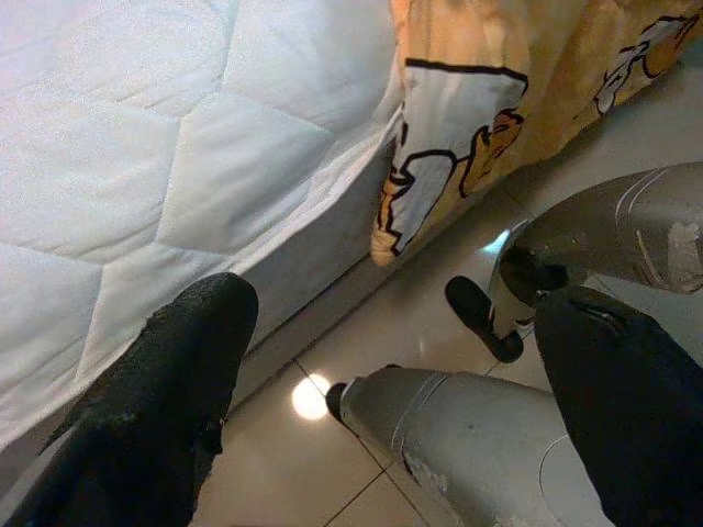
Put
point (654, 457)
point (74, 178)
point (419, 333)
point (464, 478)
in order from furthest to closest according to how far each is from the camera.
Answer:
point (419, 333)
point (74, 178)
point (464, 478)
point (654, 457)

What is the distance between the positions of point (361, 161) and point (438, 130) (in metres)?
0.072

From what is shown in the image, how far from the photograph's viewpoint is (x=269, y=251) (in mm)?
355

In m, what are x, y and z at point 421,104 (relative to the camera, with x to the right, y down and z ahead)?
(0.050, -0.125, 0.349)

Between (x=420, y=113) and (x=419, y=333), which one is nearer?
(x=420, y=113)

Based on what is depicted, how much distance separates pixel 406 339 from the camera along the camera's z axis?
2.717 ft

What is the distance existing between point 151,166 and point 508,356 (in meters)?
0.717

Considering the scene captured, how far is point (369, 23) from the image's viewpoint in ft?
1.070

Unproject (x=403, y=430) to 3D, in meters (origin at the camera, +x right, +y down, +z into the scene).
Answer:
(0.033, 0.118, 0.318)

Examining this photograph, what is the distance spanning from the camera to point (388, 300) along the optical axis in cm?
84.4

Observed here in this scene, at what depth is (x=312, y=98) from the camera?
0.323 metres

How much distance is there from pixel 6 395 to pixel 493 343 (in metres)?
0.725

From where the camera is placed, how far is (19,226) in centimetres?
27.1

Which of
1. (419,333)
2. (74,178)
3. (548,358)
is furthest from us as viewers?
(419,333)

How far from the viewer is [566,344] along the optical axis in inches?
3.50

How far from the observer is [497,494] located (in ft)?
0.725

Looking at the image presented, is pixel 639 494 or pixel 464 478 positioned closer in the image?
pixel 639 494

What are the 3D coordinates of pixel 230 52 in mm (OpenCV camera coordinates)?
(-88, -147, 307)

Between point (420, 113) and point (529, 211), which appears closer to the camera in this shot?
point (420, 113)

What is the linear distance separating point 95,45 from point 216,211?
0.450ft

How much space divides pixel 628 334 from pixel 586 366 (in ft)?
0.034

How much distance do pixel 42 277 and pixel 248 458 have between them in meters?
0.583

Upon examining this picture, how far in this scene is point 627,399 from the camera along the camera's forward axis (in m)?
0.072
